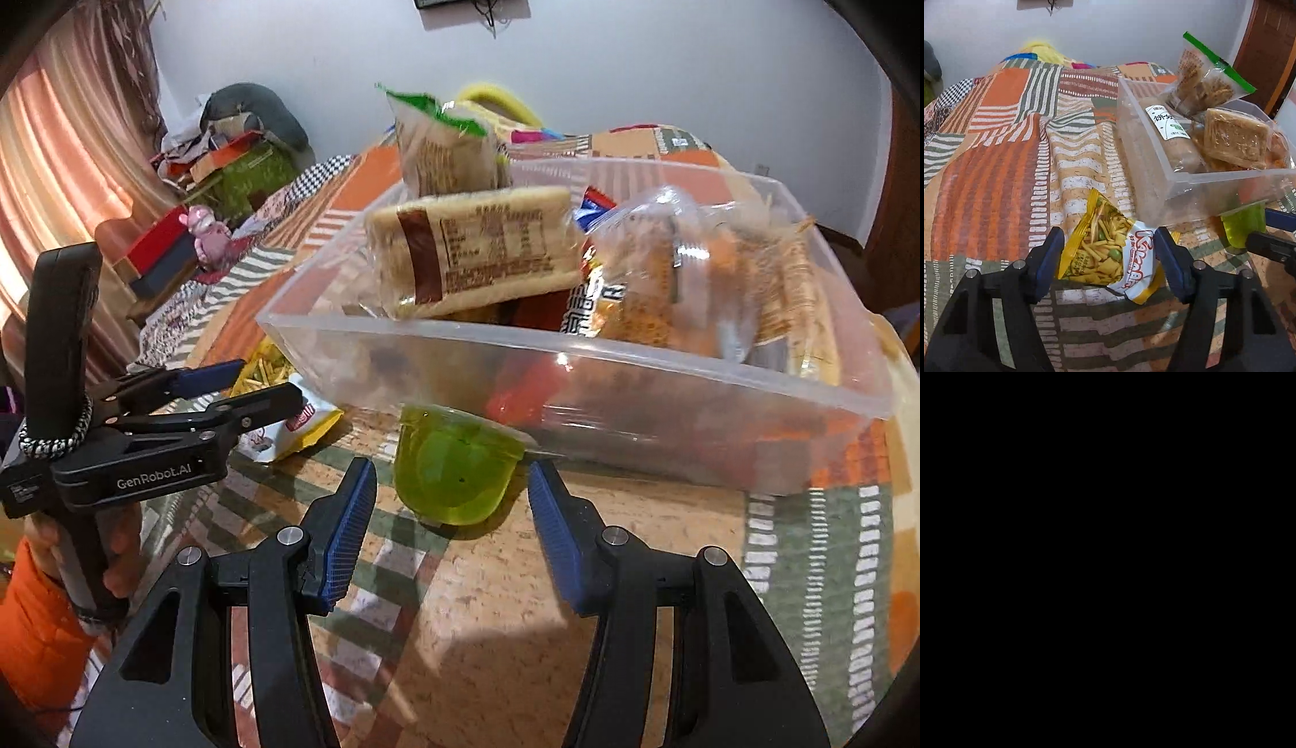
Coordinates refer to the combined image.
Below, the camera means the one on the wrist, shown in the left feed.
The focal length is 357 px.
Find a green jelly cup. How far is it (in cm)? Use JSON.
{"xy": [455, 466], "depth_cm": 12.0}
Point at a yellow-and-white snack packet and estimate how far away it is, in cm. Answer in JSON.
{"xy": [287, 426], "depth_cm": 17.6}
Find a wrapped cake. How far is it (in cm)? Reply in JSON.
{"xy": [471, 247], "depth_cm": 10.5}
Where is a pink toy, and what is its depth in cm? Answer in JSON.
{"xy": [207, 230], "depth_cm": 80.4}
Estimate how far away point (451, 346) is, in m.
0.11
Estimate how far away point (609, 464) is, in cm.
12.9
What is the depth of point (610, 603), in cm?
5.5
